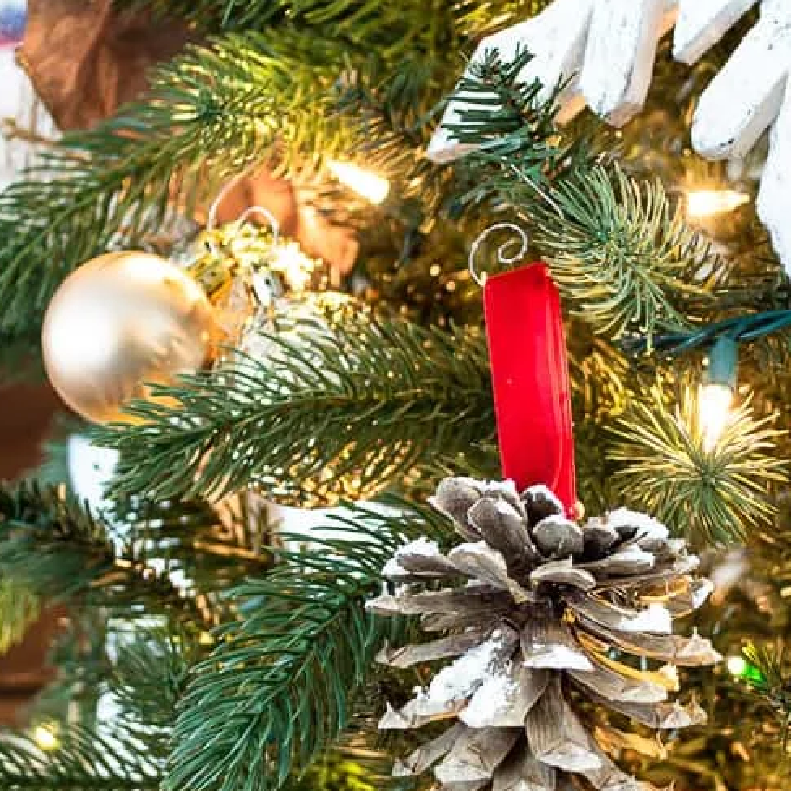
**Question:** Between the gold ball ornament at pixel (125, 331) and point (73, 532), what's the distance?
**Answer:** ~6.2 centimeters

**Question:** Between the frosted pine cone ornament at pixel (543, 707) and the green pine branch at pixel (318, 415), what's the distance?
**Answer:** ~12.6 centimeters

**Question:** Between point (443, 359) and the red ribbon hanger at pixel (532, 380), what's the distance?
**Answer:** ~8.9 centimeters

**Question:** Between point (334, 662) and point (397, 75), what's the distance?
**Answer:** ~17.7 centimeters

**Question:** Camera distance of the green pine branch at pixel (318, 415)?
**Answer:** ~64.6 centimeters

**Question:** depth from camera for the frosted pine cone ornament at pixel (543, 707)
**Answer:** ~55.3 centimeters

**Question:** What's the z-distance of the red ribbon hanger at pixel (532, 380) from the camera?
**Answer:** ~57.6 centimeters

